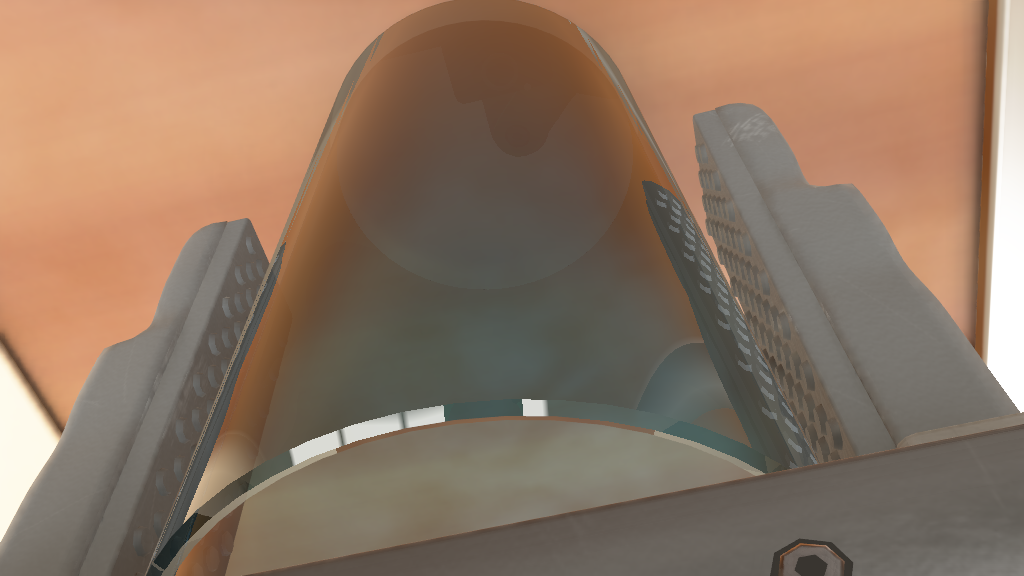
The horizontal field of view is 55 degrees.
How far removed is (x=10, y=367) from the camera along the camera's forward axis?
0.704 feet

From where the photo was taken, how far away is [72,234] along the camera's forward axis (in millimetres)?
201

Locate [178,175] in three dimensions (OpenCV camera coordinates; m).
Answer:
(-0.067, -0.022, 0.194)

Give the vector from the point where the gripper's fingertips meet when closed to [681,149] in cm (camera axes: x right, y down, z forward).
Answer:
(3.9, -1.7, 4.3)

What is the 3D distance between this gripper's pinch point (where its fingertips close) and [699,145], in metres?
0.036

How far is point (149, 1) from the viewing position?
17.5 centimetres

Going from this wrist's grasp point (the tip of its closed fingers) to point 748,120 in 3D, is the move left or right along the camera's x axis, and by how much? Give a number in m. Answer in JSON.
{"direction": "right", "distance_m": 0.038}

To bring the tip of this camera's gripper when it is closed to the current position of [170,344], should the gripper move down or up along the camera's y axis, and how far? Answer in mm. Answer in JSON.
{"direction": "down", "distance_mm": 18}

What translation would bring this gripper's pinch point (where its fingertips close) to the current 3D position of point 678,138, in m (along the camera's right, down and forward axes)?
(0.038, -0.019, 0.042)

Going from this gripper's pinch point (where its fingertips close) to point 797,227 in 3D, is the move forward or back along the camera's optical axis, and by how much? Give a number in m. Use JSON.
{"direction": "back", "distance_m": 0.042}

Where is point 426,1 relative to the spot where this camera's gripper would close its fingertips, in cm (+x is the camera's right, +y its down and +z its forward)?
(-1.1, -4.2, 2.5)

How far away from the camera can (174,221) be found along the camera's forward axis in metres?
0.200

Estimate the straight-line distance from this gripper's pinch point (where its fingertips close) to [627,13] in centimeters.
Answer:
5.5

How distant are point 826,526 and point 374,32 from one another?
0.142m

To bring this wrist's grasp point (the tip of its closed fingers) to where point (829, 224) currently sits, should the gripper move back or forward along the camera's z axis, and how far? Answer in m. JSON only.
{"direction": "back", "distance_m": 0.042}

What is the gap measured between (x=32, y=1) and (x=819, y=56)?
0.145 meters

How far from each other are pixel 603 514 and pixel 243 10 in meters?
0.140

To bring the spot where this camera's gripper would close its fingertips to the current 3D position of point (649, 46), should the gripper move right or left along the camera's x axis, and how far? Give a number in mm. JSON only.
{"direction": "right", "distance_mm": 31}

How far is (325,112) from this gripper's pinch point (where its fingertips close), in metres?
0.053

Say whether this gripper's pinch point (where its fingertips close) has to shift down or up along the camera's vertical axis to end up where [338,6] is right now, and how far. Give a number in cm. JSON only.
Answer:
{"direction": "up", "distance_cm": 4.1}
